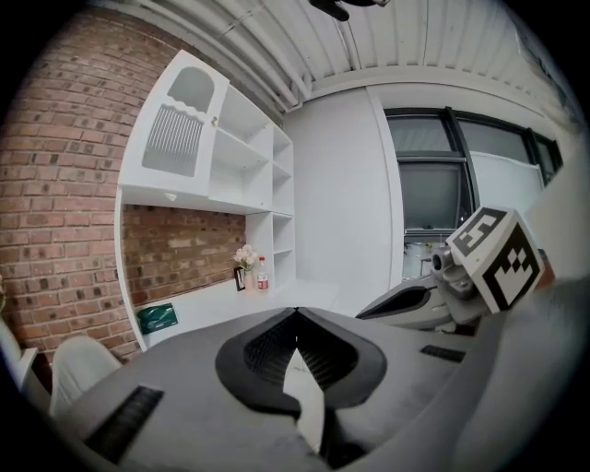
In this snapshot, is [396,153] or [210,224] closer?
[210,224]

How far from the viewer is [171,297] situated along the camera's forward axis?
1.660 feet

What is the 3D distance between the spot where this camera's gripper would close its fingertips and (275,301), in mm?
683

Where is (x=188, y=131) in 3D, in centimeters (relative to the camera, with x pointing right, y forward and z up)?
(-40.8, 37.8, 39.6)

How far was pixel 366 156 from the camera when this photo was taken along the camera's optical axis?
1088 mm

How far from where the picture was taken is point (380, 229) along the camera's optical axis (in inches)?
41.54

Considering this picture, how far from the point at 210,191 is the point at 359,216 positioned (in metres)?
1.121

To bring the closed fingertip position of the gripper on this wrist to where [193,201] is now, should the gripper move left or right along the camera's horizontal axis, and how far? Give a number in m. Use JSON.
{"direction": "left", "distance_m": 0.426}

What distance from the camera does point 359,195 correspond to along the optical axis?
1128 millimetres

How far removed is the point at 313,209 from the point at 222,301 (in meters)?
1.054

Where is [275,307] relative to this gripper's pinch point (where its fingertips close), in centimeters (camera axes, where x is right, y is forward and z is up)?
(-10.8, 53.2, -31.1)

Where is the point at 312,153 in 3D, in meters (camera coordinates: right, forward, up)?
(0.175, 1.317, 0.844)

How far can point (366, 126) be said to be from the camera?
1.069 meters

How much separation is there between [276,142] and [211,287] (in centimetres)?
115.9

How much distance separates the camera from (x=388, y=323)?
0.335 feet

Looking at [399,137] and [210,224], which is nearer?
[210,224]

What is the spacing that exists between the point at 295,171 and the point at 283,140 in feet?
1.365

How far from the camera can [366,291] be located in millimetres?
1096

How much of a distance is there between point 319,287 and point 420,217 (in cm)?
127.5

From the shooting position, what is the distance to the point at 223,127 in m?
0.712

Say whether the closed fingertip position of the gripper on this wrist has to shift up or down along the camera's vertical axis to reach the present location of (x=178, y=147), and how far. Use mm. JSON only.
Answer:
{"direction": "up", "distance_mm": 352}

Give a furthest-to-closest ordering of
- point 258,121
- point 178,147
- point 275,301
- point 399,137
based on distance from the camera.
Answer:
1. point 399,137
2. point 258,121
3. point 275,301
4. point 178,147

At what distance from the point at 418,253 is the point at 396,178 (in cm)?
81.8

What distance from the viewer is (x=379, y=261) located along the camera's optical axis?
3.467 feet

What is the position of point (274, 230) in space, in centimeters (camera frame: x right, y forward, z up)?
(-17.4, 114.9, 3.1)

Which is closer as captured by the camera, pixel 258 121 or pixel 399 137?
pixel 258 121

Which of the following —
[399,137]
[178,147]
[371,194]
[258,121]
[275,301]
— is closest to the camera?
[178,147]
